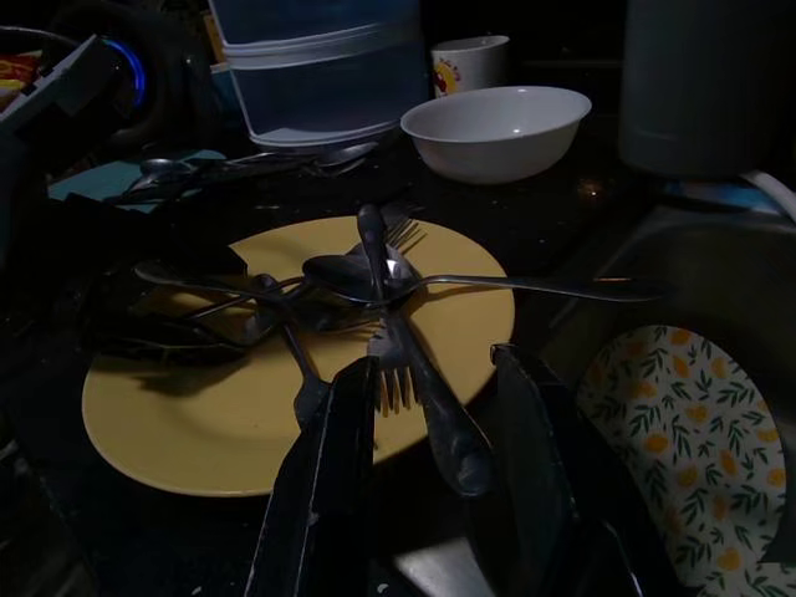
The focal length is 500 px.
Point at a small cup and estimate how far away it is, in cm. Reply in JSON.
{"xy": [470, 62], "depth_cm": 50.8}
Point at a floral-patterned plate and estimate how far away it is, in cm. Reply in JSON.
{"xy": [675, 407], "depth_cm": 37.8}
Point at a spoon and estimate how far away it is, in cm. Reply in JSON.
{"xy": [343, 274], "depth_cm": 28.0}
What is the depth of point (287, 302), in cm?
27.0
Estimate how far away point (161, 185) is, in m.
0.488
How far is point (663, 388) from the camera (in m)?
0.380
